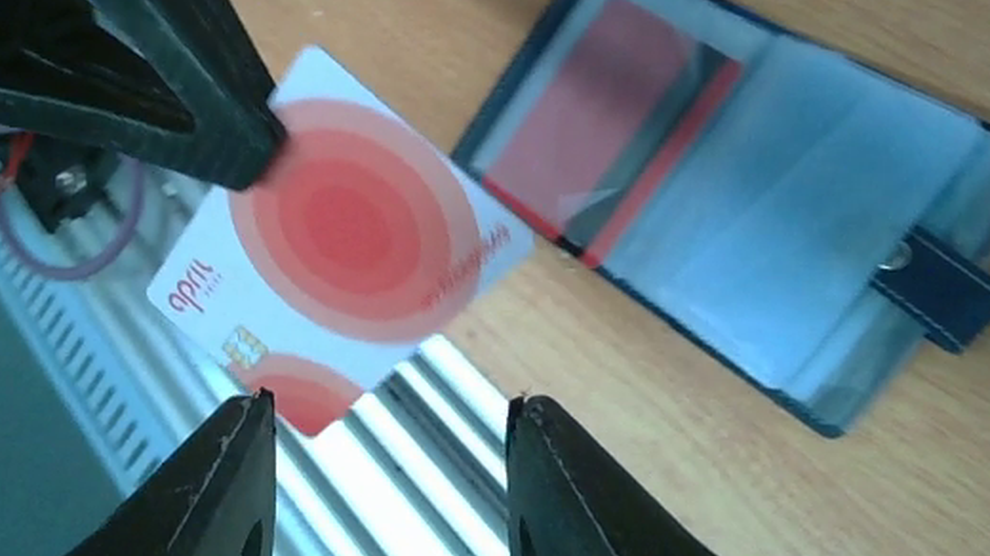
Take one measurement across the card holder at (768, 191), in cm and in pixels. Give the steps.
Physical size: about 16.5 cm
Opposite edges: (541, 22), (977, 331)
Size in pixels = sqrt((977 - 541)^2 + (331 - 22)^2) = 534 px
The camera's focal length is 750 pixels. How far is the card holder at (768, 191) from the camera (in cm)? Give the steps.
Depth = focal length * physical size / size in pixels = 750 * 16.5 / 534 = 23.2 cm
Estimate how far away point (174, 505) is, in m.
0.066
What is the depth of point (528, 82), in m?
0.281
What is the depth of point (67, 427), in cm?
37.8
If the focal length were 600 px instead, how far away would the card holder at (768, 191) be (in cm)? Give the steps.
Depth = focal length * physical size / size in pixels = 600 * 16.5 / 534 = 18.5 cm
